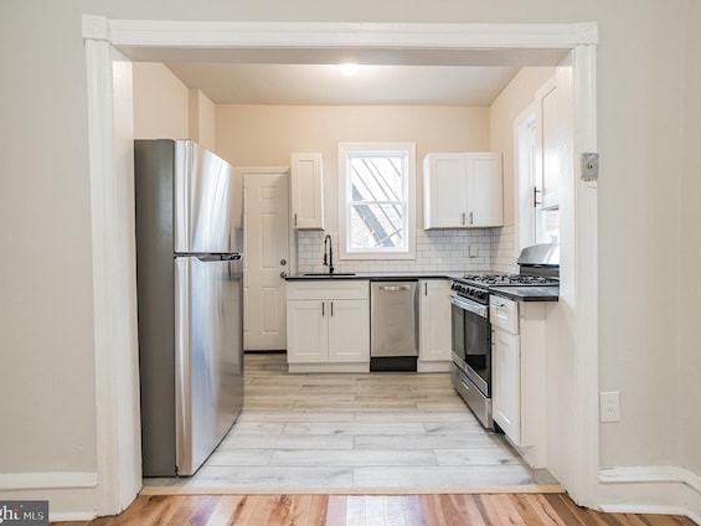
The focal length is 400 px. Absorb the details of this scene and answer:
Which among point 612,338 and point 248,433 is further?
point 248,433

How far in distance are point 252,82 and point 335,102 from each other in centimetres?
92

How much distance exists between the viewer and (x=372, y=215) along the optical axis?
4605 mm

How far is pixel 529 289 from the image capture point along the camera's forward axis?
2.10m

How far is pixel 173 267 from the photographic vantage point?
6.35ft

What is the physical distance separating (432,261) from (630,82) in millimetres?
2892

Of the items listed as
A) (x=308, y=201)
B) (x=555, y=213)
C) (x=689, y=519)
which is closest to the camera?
(x=689, y=519)

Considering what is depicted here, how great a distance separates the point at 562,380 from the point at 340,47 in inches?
69.6

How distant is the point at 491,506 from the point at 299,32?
2.16m

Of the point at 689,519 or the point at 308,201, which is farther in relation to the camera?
the point at 308,201

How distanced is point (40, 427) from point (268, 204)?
10.7 feet

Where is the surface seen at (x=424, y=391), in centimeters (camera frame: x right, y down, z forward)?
(61, 105, 329)

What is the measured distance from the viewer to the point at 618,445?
5.55ft

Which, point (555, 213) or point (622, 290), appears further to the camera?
point (555, 213)

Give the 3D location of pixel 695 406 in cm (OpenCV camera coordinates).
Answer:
(141, 58, 162)

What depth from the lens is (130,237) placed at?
1.84 metres

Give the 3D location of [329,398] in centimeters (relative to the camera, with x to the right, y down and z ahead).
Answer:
(-16, 106, 316)

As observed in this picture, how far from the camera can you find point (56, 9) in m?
1.69

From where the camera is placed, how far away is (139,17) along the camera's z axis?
170 cm

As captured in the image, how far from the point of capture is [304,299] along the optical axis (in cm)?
379

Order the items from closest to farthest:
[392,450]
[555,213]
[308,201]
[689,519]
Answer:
1. [689,519]
2. [392,450]
3. [555,213]
4. [308,201]

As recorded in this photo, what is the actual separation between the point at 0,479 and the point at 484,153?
4.14m

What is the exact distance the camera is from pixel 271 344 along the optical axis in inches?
183
